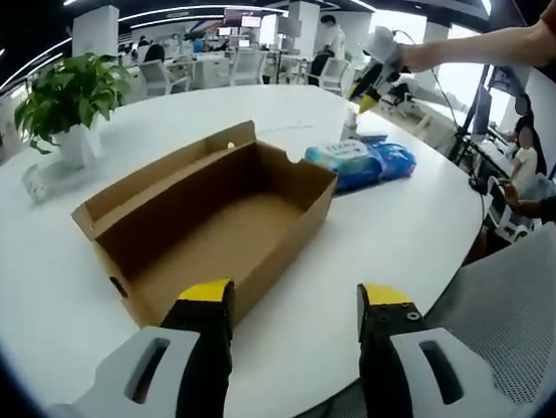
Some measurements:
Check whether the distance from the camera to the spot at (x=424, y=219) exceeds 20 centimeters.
Yes
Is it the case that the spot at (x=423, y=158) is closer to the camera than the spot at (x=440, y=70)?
Yes
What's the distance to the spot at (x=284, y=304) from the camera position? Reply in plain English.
Roughly 23.9 centimeters from the viewpoint.
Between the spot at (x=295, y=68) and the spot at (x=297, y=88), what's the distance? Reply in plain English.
Straight line: 343.7 centimeters.
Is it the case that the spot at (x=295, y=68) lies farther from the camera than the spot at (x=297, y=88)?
Yes
